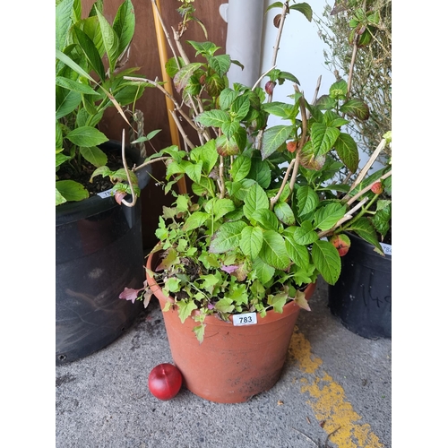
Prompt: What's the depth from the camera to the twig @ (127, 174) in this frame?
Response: The twig @ (127, 174) sits about 114.6 centimetres away.

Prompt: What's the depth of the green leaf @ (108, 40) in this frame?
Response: The green leaf @ (108, 40) sits about 125.3 centimetres away.

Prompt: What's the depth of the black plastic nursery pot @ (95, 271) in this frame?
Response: The black plastic nursery pot @ (95, 271) sits about 144.7 centimetres away.

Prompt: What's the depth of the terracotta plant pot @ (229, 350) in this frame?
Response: The terracotta plant pot @ (229, 350) sits about 133.2 centimetres away.

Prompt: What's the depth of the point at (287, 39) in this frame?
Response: The point at (287, 39) sits about 182.1 centimetres away.

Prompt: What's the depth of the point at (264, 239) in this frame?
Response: The point at (264, 239) sits about 118.4 centimetres away.

